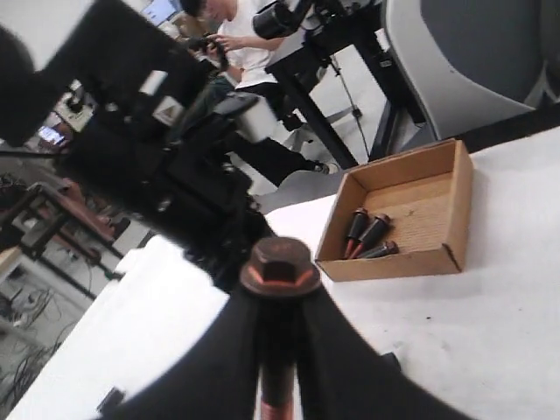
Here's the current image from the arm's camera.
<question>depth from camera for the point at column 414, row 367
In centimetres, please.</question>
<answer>The estimated depth of the point at column 414, row 367 from the camera is 35.8 centimetres.</answer>
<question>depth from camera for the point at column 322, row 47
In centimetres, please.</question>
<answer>The estimated depth of the point at column 322, row 47 from the camera is 152.8 centimetres.</answer>
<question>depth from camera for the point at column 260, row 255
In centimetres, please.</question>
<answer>The estimated depth of the point at column 260, row 255 from the camera is 10.6 centimetres.</answer>
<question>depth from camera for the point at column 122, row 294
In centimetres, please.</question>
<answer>The estimated depth of the point at column 122, row 294 from the camera is 79.9 centimetres.</answer>
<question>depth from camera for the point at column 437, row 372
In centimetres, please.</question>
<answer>The estimated depth of the point at column 437, row 372 from the camera is 34.4 centimetres.</answer>
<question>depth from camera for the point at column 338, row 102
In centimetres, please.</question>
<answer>The estimated depth of the point at column 338, row 102 from the camera is 284.5 centimetres.</answer>
